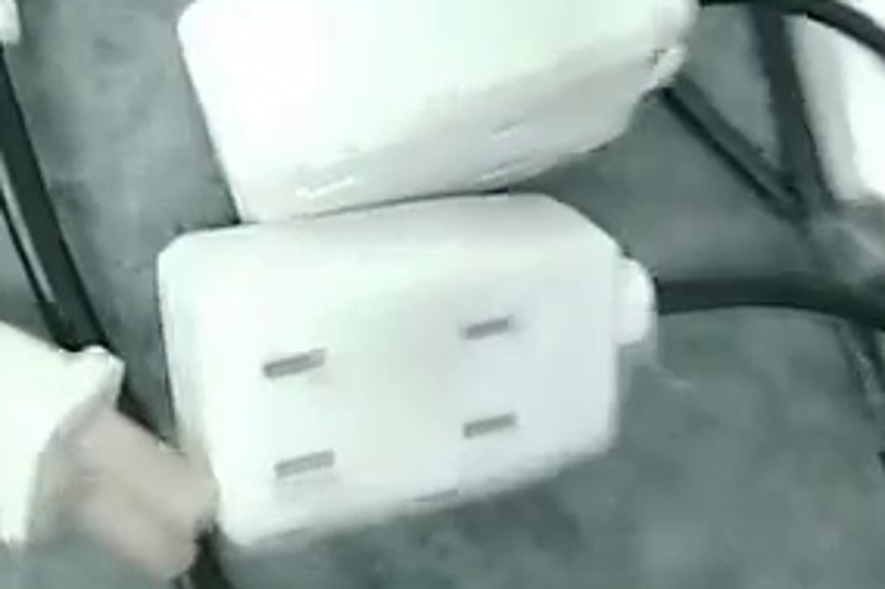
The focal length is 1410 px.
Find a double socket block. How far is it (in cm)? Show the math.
Pixel: (406, 372)
Edges: (171, 398), (653, 331)
Apparent span = sqrt((653 - 171)^2 + (398 - 331)^2) = 487 px
Physical span ≈ 5.1 cm
Depth = focal length * physical span / apparent span = 1410 * 5.1 / 487 = 14.8 cm
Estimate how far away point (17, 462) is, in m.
0.135
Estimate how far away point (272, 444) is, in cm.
14.3
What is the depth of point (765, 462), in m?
0.169
